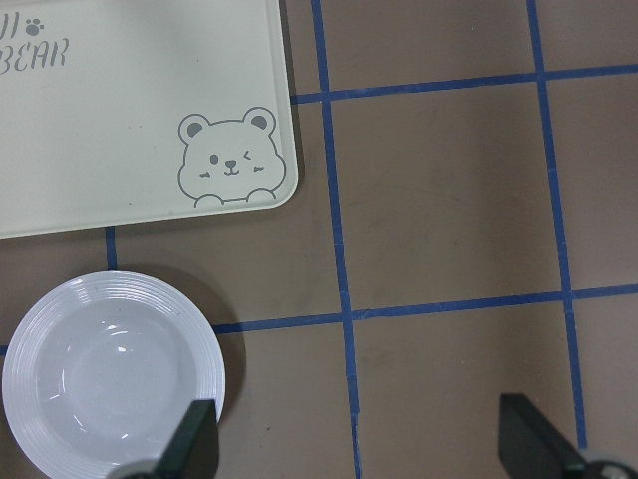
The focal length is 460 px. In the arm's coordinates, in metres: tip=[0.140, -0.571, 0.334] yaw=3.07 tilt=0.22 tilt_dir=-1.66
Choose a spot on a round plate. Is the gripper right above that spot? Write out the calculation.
Round plate: pixel (105, 368)
Spot straight below the gripper: (333, 326)
Gap right in the image ≈ -0.241 m
Gap up in the image ≈ -0.038 m
Image right, in the arm's axes = (cos(yaw), sin(yaw)) = (cos(3.07), sin(3.07)) = (-0.997, 0.072)
Image up, in the arm's axes = (-sin(yaw), cos(yaw)) = (-0.072, -0.997)
Move = gap right · image right + gap up · image up = -0.241 · (-0.997, 0.072) + (-0.038) · (-0.072, -0.997) = (0.243, 0.021) m
New position = tip + move = (0.140, -0.571) + (0.243, 0.021) = (0.383, -0.550) m
Length of the move = √(0.243² + 0.021²) = 0.244 m
Lined up (within 0.02 m)? 0.244 ≥ 0.02, so no
